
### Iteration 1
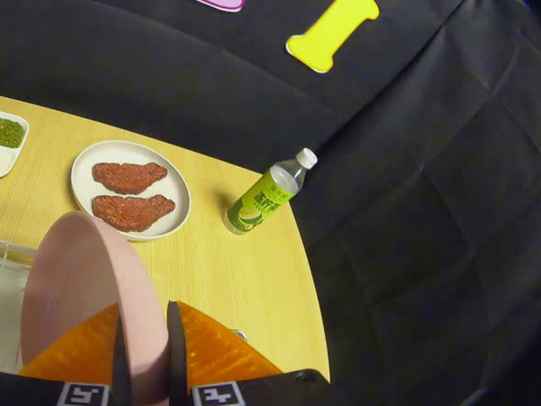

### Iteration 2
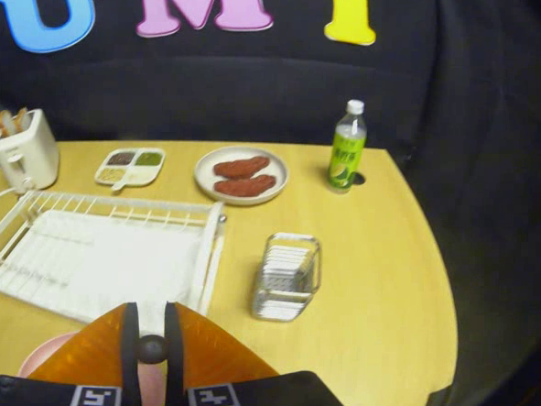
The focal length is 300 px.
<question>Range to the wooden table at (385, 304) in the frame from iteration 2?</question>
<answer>431 millimetres</answer>
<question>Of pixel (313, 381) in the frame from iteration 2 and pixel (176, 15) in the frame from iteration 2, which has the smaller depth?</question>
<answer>pixel (313, 381) in the frame from iteration 2</answer>
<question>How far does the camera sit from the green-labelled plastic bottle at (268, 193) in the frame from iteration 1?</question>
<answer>479 millimetres</answer>
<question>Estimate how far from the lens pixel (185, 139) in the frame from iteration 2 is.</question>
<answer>858 millimetres</answer>
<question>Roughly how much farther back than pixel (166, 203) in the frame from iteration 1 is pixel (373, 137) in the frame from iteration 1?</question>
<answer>468 millimetres</answer>
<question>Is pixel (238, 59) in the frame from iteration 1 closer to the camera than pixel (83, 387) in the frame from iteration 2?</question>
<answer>no</answer>
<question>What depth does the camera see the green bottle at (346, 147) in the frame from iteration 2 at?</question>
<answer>563 millimetres</answer>
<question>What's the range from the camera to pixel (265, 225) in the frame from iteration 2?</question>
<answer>545 millimetres</answer>
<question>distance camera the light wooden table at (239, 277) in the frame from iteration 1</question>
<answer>483 millimetres</answer>
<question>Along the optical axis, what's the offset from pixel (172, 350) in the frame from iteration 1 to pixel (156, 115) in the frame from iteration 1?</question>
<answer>531 millimetres</answer>
